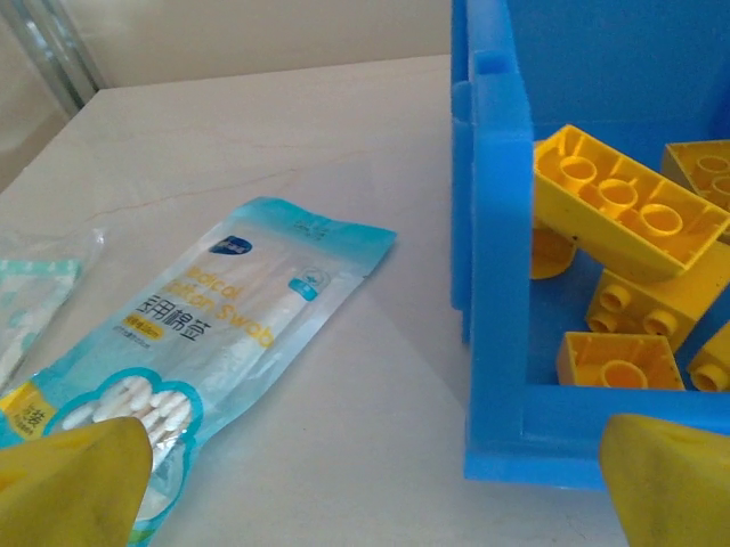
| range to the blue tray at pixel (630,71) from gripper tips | 24 cm |
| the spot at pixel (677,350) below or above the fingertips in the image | above |
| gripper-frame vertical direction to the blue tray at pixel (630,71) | up |
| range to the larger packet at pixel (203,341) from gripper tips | 11 cm |
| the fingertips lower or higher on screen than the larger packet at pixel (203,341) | lower |
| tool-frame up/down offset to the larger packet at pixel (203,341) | 3 cm down |
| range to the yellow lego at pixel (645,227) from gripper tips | 11 cm |
